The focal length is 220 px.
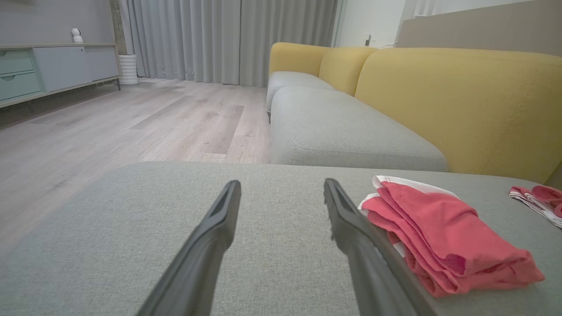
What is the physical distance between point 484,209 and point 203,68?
154.55 inches

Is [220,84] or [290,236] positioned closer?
[290,236]

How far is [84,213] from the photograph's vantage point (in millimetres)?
287

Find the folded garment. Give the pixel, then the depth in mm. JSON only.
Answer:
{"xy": [439, 228], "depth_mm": 256}

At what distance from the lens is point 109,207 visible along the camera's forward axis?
0.979ft

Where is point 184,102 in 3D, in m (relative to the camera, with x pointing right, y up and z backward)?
(-1.035, 0.707, -2.290)

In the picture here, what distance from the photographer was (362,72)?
1.535 meters

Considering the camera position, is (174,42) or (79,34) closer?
(79,34)

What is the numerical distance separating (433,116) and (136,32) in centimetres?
411.8

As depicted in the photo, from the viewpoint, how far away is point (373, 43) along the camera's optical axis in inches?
79.00

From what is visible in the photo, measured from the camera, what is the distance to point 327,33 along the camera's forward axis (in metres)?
3.375

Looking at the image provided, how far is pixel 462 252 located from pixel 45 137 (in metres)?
1.974

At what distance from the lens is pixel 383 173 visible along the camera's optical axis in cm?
46.2

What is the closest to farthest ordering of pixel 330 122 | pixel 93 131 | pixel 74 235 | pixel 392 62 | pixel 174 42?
pixel 74 235, pixel 330 122, pixel 392 62, pixel 93 131, pixel 174 42

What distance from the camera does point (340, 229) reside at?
0.080 meters

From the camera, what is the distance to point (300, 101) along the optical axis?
108.6 centimetres

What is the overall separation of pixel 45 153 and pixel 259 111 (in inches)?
64.36

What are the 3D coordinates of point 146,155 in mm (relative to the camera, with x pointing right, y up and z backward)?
(-747, 70, -1182)

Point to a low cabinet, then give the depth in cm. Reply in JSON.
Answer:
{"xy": [52, 65], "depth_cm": 159.1}
